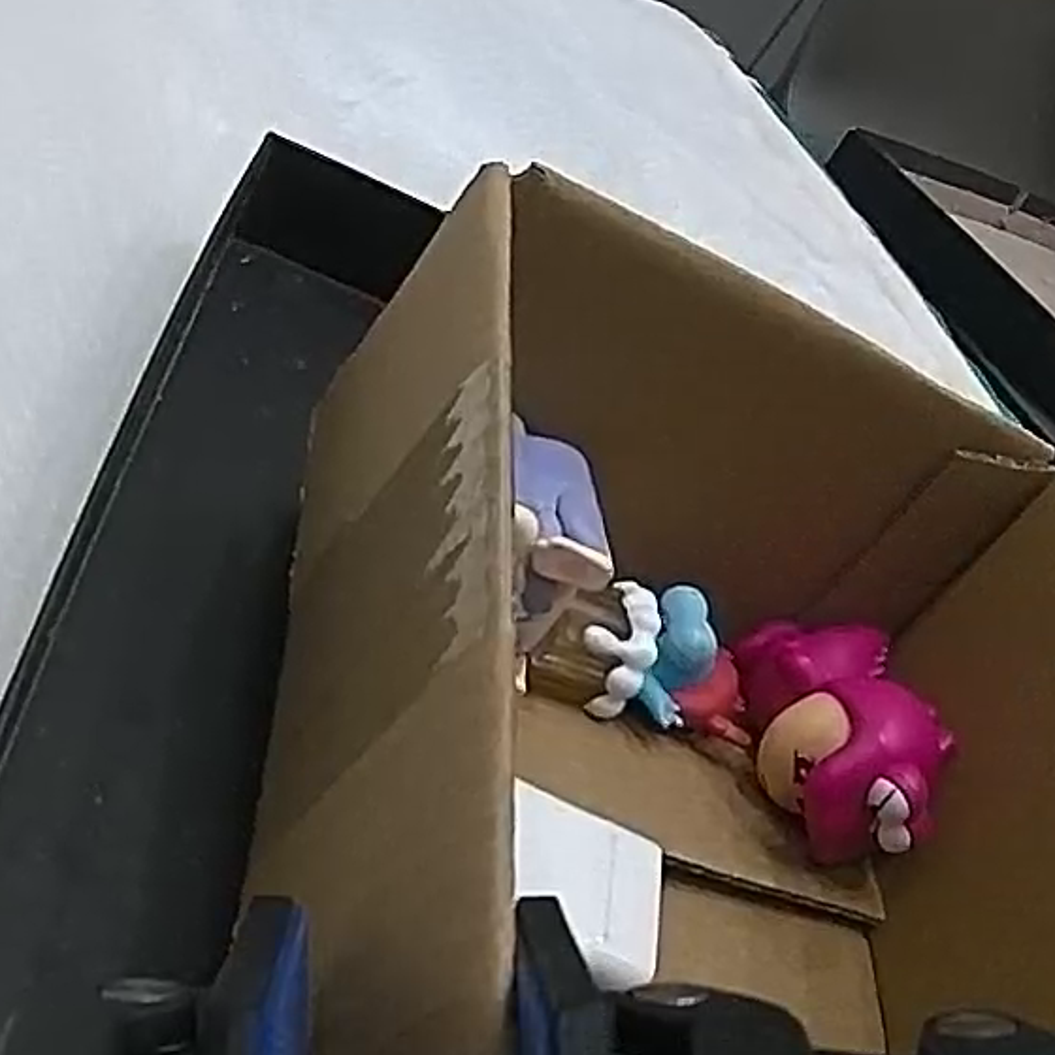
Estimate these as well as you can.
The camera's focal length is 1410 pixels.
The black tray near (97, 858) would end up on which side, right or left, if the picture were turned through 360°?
left
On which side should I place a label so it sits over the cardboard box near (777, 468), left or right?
right
